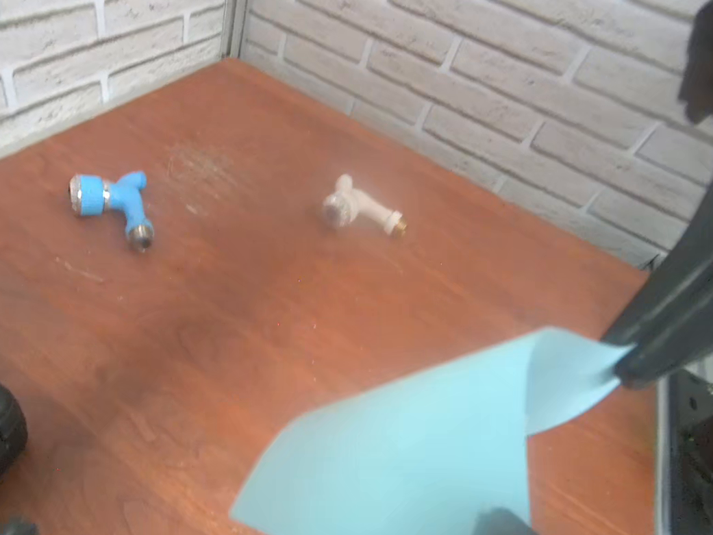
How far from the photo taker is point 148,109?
22.52 inches

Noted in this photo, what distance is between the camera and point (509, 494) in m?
0.10

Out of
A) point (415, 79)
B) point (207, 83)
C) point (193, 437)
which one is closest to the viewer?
point (193, 437)

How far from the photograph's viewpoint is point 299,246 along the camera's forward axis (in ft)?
1.65

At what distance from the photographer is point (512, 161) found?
72.7 cm

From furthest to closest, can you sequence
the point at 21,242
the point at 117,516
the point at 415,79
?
the point at 415,79 > the point at 21,242 > the point at 117,516

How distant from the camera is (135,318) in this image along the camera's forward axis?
374mm

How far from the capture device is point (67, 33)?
488 millimetres

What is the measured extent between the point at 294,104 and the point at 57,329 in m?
0.48

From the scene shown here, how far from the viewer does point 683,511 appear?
0.45 meters

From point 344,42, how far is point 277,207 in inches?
13.24

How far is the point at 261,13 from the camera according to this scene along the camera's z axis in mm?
750

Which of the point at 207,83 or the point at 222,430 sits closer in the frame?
the point at 222,430

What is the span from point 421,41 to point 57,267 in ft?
1.84

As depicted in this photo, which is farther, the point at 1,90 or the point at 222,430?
the point at 1,90

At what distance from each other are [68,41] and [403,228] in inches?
17.89

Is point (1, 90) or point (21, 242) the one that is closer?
point (21, 242)

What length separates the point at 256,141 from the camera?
605 mm

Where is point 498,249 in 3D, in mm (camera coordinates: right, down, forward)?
(168, -21, 621)

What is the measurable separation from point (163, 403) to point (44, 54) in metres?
0.41

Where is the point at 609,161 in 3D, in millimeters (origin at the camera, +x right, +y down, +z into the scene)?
(320, -131, 683)

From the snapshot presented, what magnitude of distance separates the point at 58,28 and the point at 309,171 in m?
0.34

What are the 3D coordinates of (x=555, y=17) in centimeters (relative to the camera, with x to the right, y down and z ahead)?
(23.1, -28.4, 61.8)
